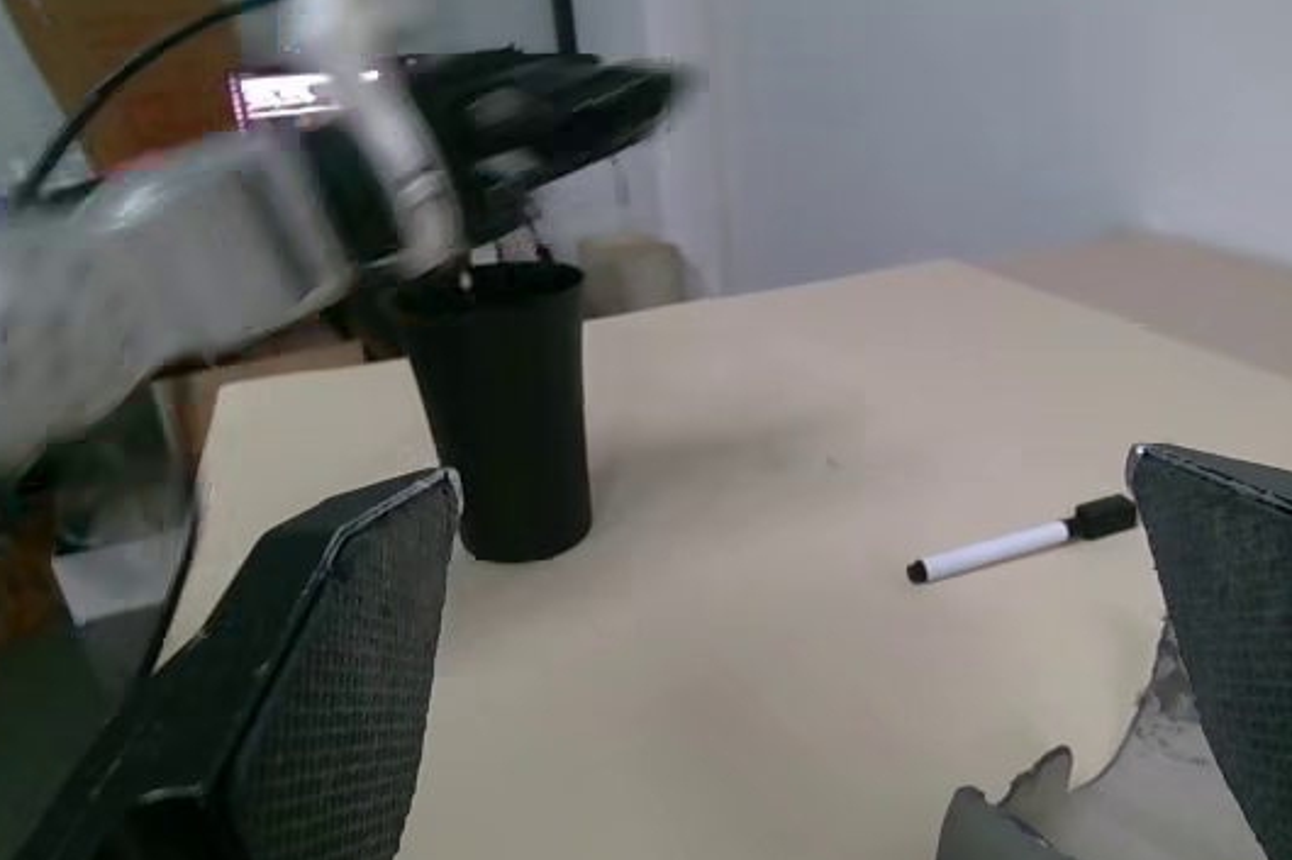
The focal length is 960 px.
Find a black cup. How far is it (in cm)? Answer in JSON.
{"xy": [522, 308], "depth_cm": 33.9}
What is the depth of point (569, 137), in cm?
32.6
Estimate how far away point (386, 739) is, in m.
0.08
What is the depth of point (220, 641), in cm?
6.4
